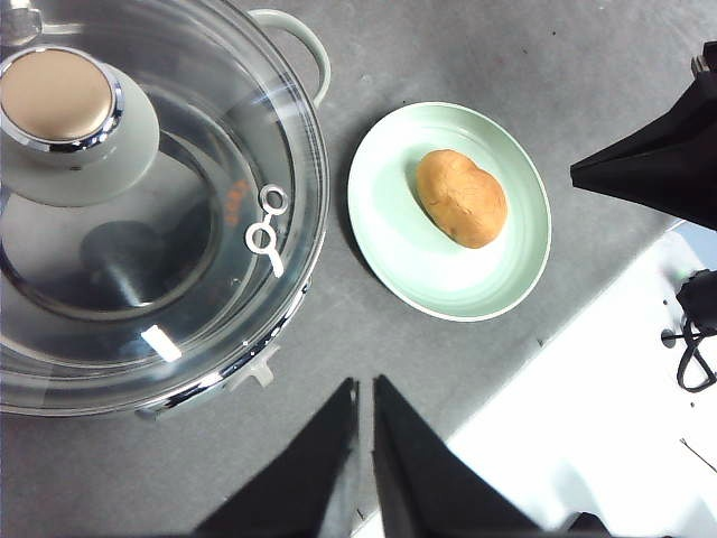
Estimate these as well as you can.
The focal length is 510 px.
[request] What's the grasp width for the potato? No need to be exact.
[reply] The breadth of the potato is about 0.06 m.
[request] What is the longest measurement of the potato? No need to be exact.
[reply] In the real world, the longest dimension of the potato is about 0.09 m.
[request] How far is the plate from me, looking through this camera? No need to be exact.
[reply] The plate lies at roughly 0.46 m from the camera.
